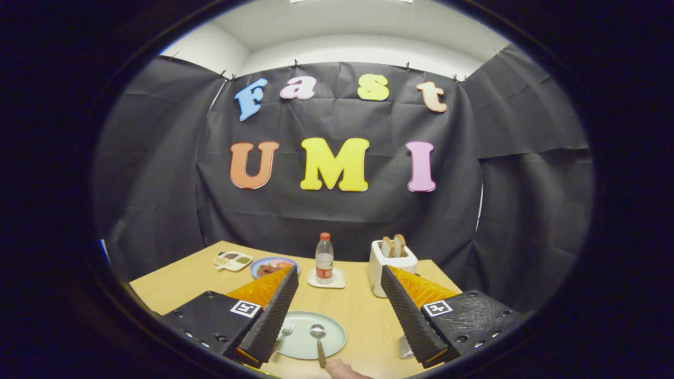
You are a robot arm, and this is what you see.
Q: Where in the image can you see the red label?
A: (324, 273)
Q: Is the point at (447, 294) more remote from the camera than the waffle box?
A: Waffle box not visible.
Q: From where this photo was taken, how far away is the point at (350, 89) in centimeters? Just the number.
A: 83.3
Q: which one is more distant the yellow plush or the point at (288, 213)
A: Not found.
Q: Does this frame include the table?
A: Yes.
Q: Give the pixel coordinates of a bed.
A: Not in the image.
